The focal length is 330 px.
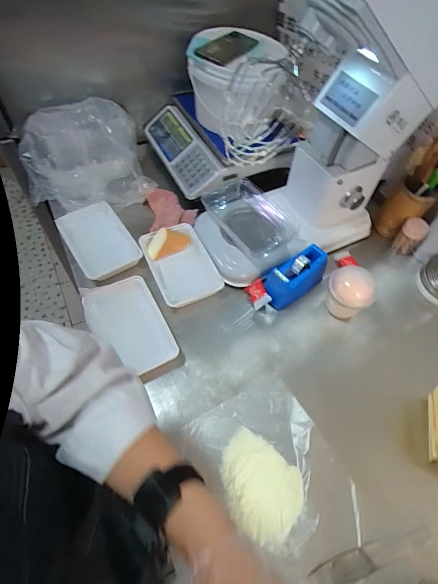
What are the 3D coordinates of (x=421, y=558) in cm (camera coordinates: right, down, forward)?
(28.9, 38.0, 47.5)

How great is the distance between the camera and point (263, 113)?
0.546 meters

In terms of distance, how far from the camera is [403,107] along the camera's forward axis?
59.3 cm

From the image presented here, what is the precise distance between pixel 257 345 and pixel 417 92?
53.1 centimetres

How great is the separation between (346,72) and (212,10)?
43.7cm

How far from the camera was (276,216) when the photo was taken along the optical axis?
830mm

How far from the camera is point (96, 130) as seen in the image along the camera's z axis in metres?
0.748

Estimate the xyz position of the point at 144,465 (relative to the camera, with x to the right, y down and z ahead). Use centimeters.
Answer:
(-6.3, 14.6, 28.0)

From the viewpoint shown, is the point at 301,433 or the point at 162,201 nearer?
the point at 301,433

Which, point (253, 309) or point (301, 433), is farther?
point (253, 309)

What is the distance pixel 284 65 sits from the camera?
1.624 ft

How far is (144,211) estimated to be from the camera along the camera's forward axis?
0.871 meters

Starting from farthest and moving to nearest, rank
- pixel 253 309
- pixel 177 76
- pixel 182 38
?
pixel 177 76 > pixel 182 38 > pixel 253 309

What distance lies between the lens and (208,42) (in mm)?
756

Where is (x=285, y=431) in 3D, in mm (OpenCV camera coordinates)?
(113, 238, 570)

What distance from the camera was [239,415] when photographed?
58.4 centimetres

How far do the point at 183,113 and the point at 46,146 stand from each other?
36.4 cm

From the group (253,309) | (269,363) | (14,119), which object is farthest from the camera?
(14,119)

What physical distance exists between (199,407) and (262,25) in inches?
37.49

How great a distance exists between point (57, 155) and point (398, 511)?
0.949 m

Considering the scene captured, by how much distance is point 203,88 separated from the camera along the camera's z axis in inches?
29.82

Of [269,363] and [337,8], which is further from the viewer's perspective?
[269,363]

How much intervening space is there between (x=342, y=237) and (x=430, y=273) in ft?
0.679
